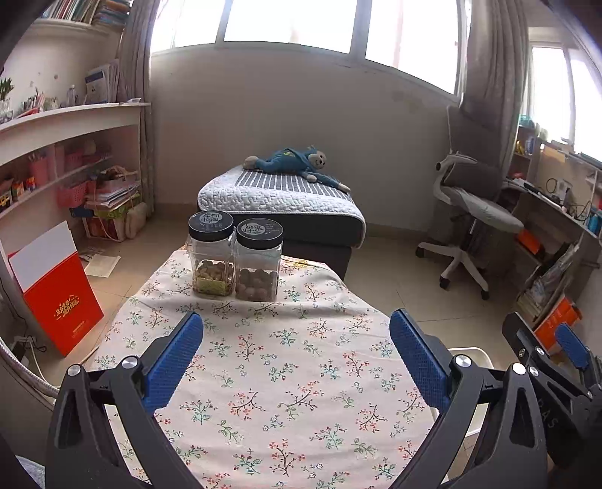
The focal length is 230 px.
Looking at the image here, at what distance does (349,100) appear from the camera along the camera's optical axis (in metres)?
1.08

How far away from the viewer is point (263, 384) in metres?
0.33

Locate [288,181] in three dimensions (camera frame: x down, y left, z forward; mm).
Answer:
(-263, 30, 883)

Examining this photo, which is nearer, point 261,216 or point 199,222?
point 199,222

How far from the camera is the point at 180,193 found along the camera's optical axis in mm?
1301

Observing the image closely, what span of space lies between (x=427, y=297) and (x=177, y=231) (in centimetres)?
140.2

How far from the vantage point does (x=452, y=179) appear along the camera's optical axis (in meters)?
1.08

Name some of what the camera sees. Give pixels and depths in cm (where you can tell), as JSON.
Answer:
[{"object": "floral cloth", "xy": [278, 361], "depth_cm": 37.3}, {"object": "blue plush toy", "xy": [297, 162], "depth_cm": 97.6}, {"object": "red box", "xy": [56, 293]}]

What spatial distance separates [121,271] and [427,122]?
6.162ft

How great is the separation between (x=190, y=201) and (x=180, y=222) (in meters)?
0.15

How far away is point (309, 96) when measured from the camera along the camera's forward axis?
3.497 feet

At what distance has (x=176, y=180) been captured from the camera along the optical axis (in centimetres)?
125.7

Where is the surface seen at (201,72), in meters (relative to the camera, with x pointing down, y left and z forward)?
(-0.993, 0.531, 0.940)

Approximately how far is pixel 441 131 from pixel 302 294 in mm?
1399

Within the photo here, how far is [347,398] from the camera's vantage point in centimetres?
32.0

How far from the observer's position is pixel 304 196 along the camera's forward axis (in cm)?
75.2

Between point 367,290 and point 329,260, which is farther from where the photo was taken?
point 367,290

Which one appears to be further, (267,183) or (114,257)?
(114,257)
